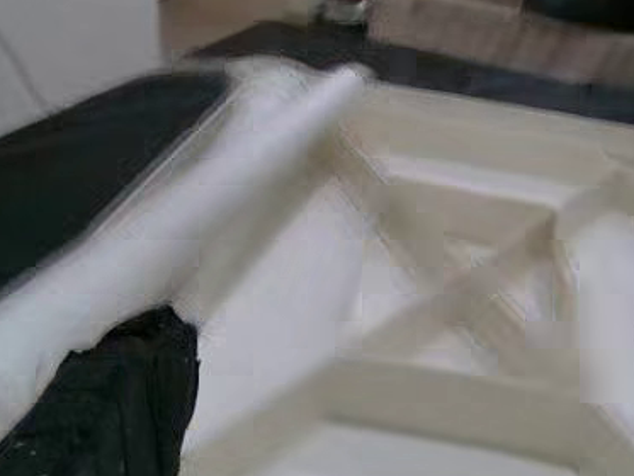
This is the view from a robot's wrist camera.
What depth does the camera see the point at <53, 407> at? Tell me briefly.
Looking through the camera, the point at <53, 407> is about 7.5 cm away.
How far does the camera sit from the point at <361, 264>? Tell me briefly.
The distance between the lens and the point at <361, 264> is 31.8 cm.
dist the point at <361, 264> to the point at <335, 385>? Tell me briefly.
The distance from the point at <361, 264> to the point at <335, 385> is 9.3 cm.
